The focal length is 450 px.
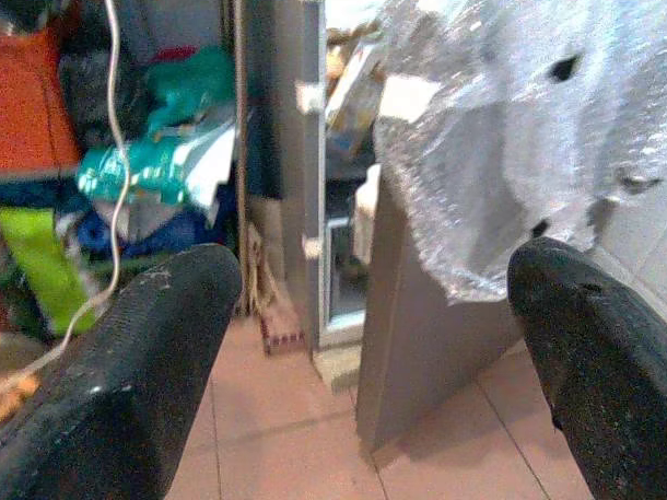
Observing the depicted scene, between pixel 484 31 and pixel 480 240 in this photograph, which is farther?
pixel 480 240

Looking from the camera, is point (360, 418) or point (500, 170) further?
point (360, 418)

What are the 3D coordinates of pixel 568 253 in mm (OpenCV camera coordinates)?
(48, 1, 89)

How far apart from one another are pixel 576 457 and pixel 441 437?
2.877 feet

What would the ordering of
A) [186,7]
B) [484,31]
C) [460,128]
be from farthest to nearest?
[186,7]
[460,128]
[484,31]

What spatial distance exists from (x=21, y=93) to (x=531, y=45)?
0.687 meters

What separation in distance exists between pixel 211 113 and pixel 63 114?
0.802 feet

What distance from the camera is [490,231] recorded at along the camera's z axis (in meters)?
0.446

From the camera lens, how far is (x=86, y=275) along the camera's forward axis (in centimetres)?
88.9

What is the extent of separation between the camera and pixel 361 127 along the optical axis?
2.633 feet

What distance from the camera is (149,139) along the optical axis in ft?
2.547

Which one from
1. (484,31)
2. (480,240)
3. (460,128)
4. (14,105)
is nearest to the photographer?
(484,31)

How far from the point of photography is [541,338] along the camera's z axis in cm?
8.5

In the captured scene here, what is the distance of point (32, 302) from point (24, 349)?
0.099 m

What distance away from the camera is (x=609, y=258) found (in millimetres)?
914

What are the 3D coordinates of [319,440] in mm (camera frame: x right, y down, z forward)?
(-26, 367, 863)

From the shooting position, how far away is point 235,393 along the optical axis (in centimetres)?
93.4

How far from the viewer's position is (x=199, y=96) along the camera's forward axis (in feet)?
2.695

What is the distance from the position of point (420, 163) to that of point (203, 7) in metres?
0.835

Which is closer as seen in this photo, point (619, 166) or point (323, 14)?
point (619, 166)

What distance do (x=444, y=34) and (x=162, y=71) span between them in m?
0.692

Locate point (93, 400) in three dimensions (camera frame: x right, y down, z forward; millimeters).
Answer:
(-30, 19, 57)

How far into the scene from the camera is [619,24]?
0.324 meters
